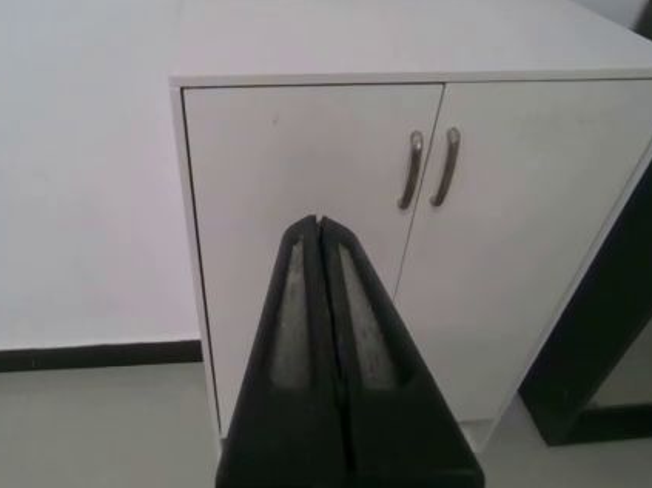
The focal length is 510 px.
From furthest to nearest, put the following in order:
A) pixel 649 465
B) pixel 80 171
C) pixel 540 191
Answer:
pixel 649 465 → pixel 80 171 → pixel 540 191

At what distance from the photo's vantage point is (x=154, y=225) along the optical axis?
773 millimetres

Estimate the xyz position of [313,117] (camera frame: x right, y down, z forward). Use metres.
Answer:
(-0.012, -0.106, 0.428)

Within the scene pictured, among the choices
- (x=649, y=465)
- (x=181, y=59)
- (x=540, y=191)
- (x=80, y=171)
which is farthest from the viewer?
(x=649, y=465)

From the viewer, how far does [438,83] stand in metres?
0.432

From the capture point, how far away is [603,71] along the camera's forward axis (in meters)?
0.456

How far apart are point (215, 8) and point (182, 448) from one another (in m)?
0.721

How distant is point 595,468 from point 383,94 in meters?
0.868

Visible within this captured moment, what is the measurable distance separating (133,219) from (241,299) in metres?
0.303

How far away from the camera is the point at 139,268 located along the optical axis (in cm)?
82.5

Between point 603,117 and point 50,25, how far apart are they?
59.8 cm

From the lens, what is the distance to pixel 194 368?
98.2 centimetres

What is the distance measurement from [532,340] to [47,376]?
86.3 cm

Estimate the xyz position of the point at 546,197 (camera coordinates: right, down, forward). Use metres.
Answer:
(0.225, -0.048, 0.545)

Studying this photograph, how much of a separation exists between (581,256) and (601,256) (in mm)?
197

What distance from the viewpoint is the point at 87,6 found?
564mm

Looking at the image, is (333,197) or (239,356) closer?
(333,197)

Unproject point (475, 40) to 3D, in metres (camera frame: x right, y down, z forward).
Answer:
(0.140, -0.193, 0.497)

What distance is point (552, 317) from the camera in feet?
2.237

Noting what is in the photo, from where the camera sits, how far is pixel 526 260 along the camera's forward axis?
606mm

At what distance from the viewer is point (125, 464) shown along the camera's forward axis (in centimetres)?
84.8

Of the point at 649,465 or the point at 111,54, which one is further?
the point at 649,465
